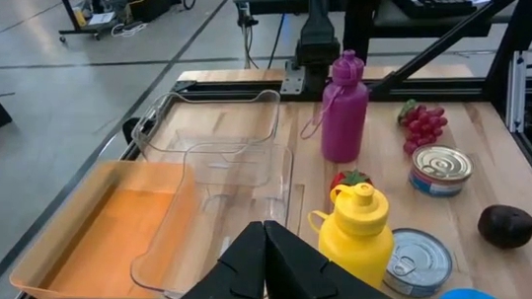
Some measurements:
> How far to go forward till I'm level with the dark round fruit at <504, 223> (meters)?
0.263 m
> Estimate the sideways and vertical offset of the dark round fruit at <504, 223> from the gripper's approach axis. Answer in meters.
0.333 m right / 0.138 m down
